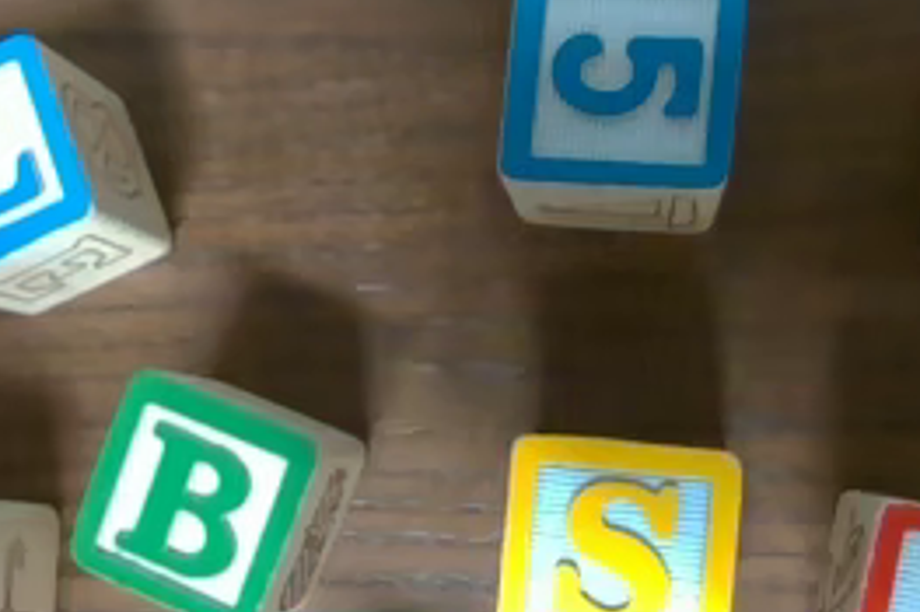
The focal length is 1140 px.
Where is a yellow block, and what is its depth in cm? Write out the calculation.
Pixel: (617, 564)
Opposite edges: (507, 547), (733, 569)
Size in the image = √((733 − 507)² + (569 − 547)²) = 227 px
True size ≈ 2.9 cm
Distance from the camera = focal length × true size / size in the image = 1140 × 2.9 / 227 = 14.6 cm
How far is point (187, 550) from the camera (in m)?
0.160
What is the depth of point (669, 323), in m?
0.177
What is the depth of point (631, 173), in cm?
14.9
